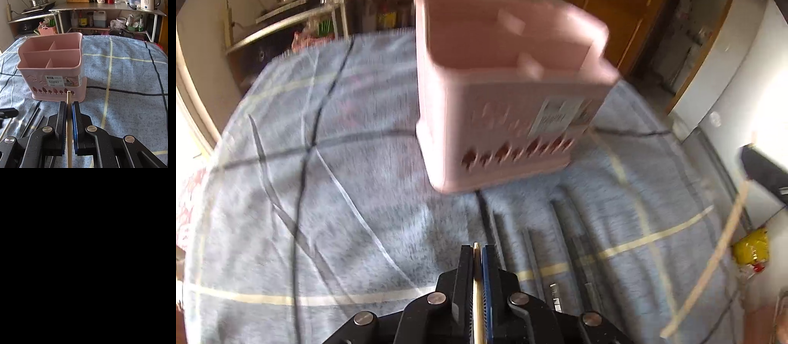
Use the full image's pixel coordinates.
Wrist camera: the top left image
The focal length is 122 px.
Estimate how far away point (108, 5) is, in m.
1.069
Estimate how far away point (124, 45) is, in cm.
45.0
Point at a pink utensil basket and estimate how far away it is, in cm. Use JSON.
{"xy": [52, 68], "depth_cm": 23.7}
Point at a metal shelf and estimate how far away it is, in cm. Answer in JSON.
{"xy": [108, 8], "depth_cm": 97.1}
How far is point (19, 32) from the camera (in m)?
1.586
